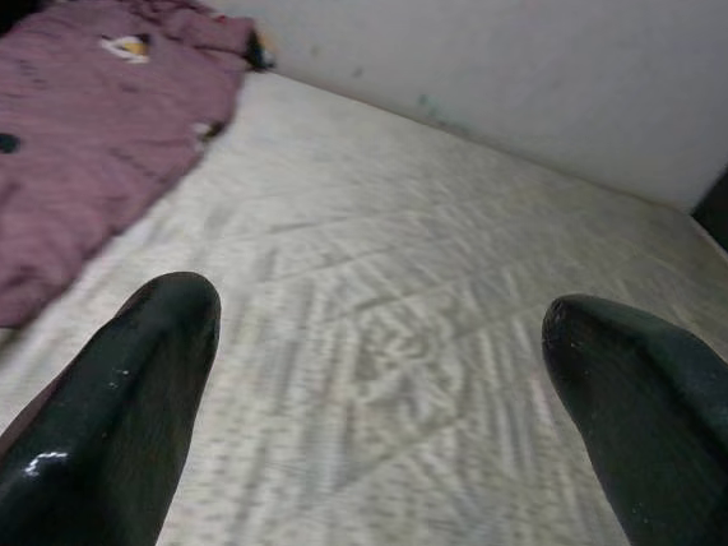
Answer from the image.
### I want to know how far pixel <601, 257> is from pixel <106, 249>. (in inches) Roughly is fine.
roughly 37 inches

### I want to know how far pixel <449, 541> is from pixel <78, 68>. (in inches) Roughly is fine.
roughly 38 inches

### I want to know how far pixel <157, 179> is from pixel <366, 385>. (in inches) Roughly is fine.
roughly 17 inches

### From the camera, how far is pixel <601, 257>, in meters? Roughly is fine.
roughly 1.09 meters

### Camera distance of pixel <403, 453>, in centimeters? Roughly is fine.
roughly 53 centimeters

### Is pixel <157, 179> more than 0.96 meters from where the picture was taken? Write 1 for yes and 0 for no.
0

